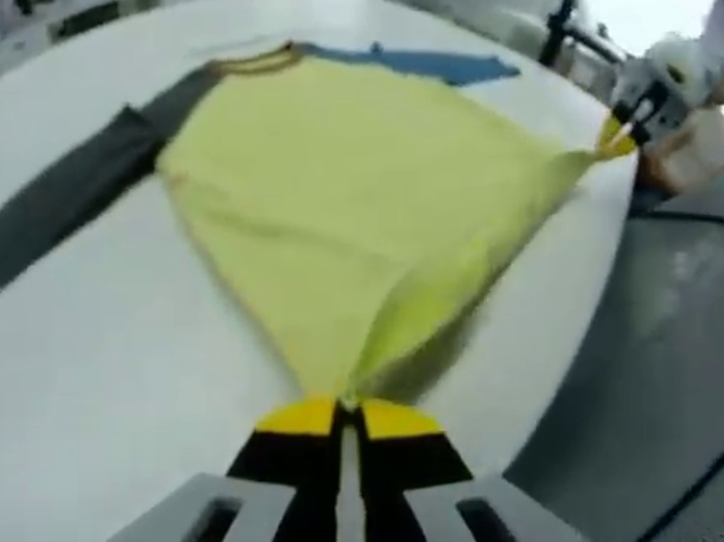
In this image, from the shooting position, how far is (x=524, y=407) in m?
0.164

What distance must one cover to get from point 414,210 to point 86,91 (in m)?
0.465

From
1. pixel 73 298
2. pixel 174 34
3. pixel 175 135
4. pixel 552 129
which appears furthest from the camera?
pixel 174 34

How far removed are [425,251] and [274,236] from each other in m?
0.094

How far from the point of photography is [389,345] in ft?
0.523

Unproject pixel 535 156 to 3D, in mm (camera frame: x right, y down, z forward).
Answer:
(191, -122, 320)

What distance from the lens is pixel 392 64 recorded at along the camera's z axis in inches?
16.24

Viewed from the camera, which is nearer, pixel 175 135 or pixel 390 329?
pixel 390 329

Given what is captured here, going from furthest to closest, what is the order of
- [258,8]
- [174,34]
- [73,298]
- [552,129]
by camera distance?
[258,8], [174,34], [552,129], [73,298]

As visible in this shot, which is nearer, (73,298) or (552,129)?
(73,298)

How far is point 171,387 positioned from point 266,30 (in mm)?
589

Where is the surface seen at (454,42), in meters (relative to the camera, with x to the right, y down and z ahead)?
(0.206, -0.489, 0.590)

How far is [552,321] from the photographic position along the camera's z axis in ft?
0.660

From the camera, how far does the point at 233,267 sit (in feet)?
0.603

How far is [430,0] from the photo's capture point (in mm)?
2558

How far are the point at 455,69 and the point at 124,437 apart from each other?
0.584 metres

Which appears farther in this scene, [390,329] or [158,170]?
[158,170]

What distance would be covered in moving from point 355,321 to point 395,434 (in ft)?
0.297

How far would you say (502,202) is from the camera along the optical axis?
25.7cm

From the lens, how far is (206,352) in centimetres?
15.5

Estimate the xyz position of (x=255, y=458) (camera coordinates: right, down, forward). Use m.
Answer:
(-0.026, 0.048, 0.073)

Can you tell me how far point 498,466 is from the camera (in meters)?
0.143

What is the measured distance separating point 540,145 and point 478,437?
337mm
